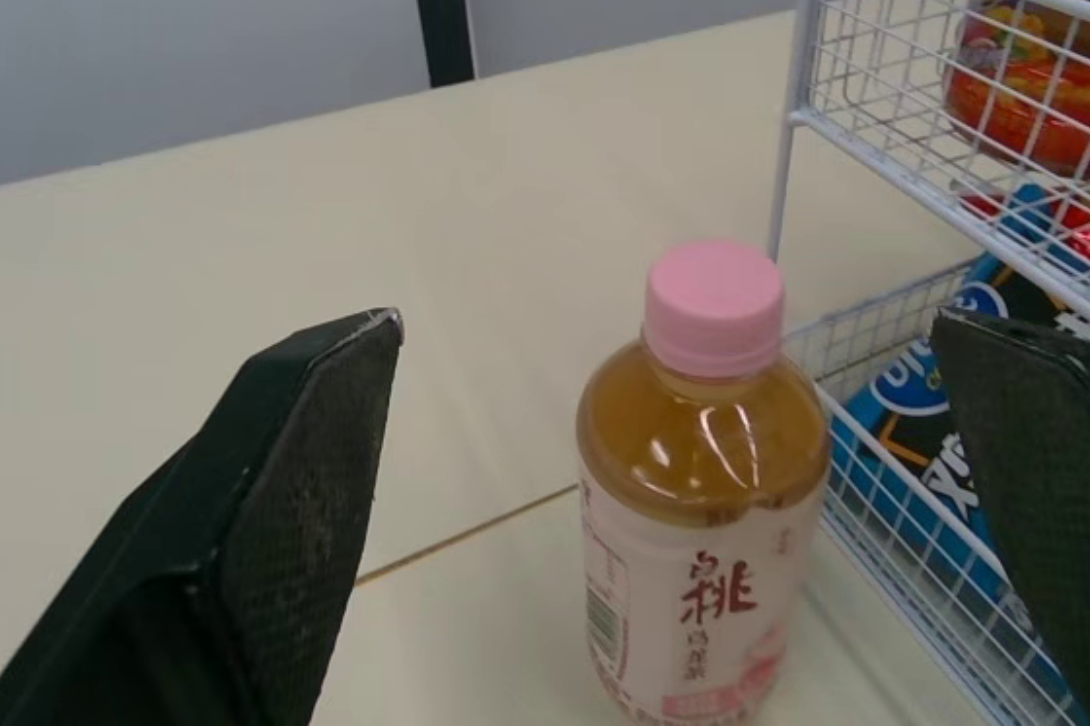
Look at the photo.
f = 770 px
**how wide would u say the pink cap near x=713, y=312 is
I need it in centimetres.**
roughly 2.8 centimetres

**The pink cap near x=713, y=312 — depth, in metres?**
roughly 0.156 metres

